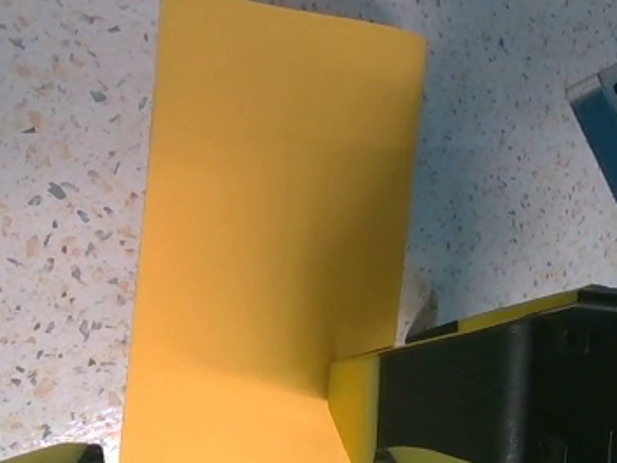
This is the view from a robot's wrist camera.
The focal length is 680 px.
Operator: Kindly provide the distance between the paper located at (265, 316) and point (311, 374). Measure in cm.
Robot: Approx. 2.7 cm.
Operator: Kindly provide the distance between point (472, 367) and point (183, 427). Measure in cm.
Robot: Approx. 8.4 cm.
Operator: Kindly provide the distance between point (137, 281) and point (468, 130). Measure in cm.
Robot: Approx. 14.8 cm.
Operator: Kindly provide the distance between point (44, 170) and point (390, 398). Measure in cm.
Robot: Approx. 10.4 cm.
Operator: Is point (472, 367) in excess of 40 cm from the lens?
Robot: No.
